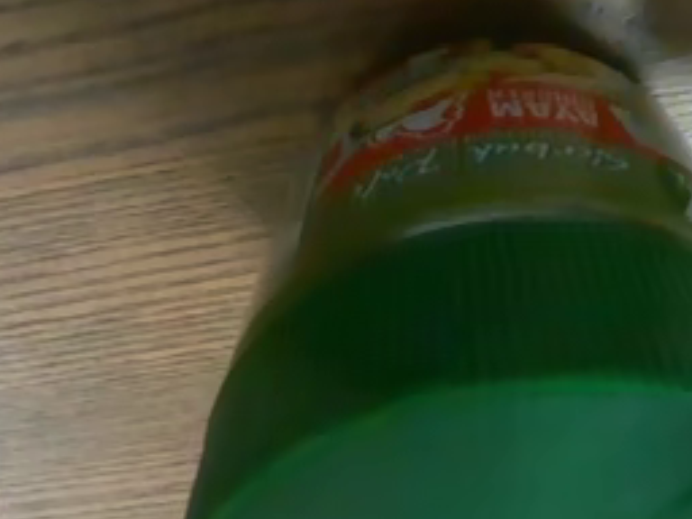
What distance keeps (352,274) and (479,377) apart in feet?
0.068

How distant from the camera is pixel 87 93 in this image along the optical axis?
144mm

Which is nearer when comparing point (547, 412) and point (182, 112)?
point (547, 412)

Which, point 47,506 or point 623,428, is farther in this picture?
point 47,506

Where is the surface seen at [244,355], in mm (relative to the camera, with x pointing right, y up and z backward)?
(-9, -9, -86)

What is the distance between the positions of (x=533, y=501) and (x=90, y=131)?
0.106 meters

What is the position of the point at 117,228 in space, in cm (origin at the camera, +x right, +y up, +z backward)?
(-3.9, 0.6, -15.6)

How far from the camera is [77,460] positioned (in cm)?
18.4

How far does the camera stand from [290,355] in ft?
0.252

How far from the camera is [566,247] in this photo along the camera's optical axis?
7.4cm

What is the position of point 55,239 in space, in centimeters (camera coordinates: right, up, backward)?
(-5.0, 0.4, -15.8)

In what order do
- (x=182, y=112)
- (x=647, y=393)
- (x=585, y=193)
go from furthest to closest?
(x=182, y=112) > (x=585, y=193) > (x=647, y=393)

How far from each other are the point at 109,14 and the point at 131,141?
2.1cm

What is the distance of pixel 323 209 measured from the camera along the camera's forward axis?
0.320 ft

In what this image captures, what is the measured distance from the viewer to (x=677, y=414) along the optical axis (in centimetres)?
6.1

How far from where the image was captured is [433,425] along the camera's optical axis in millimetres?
64

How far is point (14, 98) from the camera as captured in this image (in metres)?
0.146

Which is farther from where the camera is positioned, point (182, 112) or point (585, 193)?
point (182, 112)

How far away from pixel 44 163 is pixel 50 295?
0.026 m

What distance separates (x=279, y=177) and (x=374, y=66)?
0.083ft

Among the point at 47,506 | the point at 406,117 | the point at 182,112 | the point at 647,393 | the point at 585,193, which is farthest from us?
the point at 47,506

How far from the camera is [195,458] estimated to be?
18.1cm

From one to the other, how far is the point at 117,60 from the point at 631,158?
0.280 feet
